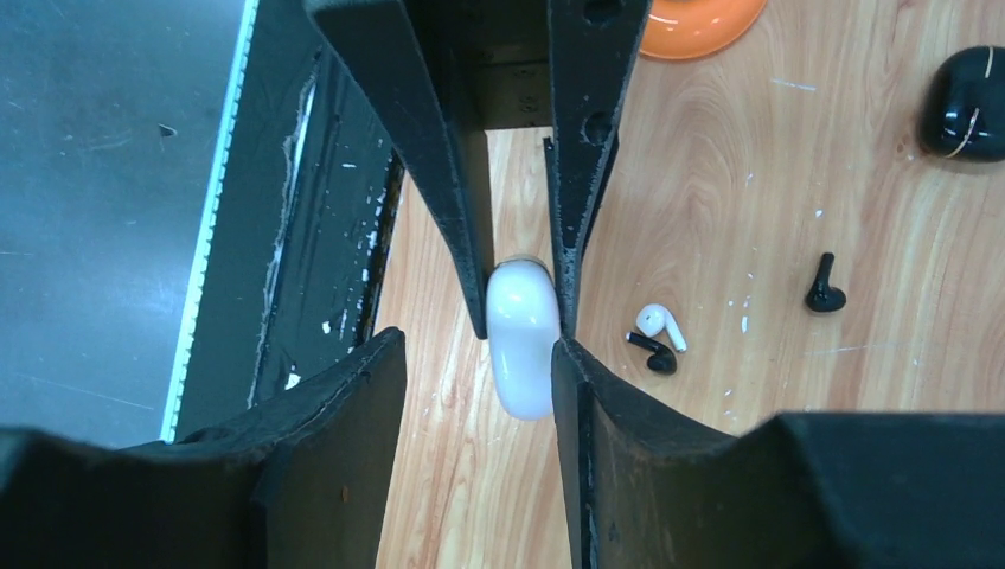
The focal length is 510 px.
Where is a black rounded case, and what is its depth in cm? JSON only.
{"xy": [962, 101], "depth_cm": 23.7}
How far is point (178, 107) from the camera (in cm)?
35.2
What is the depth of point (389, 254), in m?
0.323
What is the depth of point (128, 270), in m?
0.358
